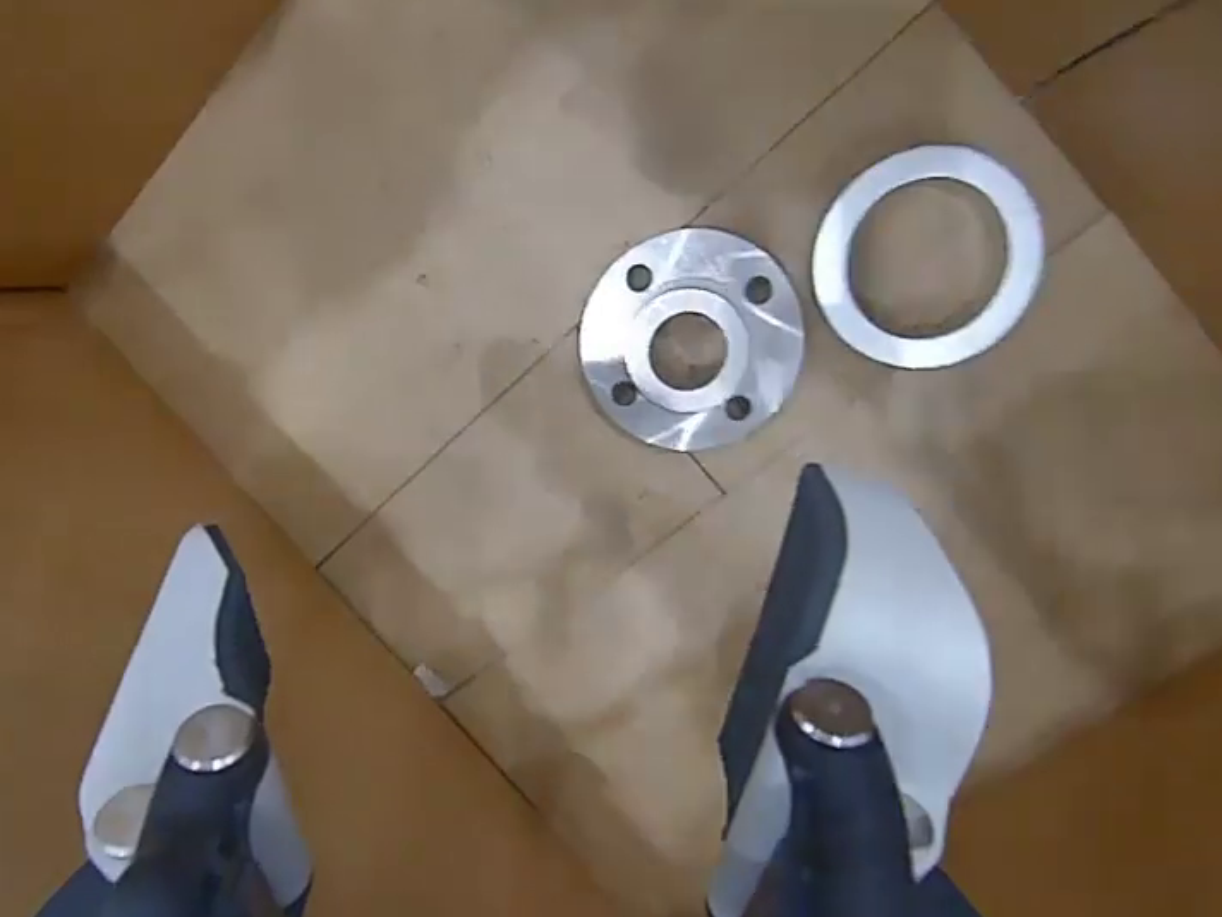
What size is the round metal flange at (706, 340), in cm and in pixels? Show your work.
Actual span ≈ 5.8 cm
Opposite edges: (579, 340), (802, 340)
Span in the image = 802 − 579 = 223 px
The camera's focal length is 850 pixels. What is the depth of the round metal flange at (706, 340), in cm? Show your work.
Depth = focal length × actual span ÷ span in the image = 850 × 5.8 ÷ 223 = 22.1 cm
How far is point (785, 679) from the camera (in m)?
0.091
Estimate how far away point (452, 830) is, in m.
0.238
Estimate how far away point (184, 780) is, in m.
0.086
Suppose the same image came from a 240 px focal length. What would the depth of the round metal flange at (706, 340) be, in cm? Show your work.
Depth = focal length × actual span ÷ span in the image = 240 × 5.8 ÷ 223 = 6.2 cm
